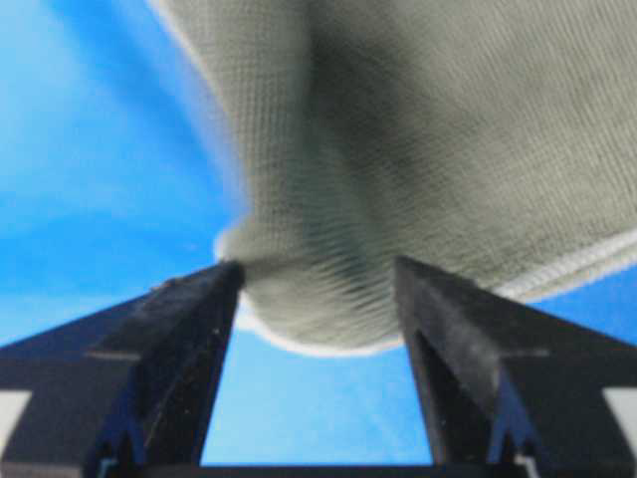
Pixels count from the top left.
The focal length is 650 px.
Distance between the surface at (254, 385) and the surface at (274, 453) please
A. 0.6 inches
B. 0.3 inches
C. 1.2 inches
C.

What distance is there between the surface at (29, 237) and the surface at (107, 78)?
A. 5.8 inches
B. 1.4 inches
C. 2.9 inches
C.

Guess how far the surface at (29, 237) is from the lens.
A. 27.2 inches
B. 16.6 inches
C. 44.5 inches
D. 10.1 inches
D.

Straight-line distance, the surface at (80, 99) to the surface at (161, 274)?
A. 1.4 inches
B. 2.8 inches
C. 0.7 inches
B.

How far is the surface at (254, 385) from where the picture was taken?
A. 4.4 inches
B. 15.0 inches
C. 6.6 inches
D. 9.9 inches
D.

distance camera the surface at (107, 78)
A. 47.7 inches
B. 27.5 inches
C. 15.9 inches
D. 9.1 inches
D.

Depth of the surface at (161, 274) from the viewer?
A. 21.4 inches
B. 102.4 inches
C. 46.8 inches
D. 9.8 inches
D.

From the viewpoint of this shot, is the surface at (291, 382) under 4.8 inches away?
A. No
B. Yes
A.

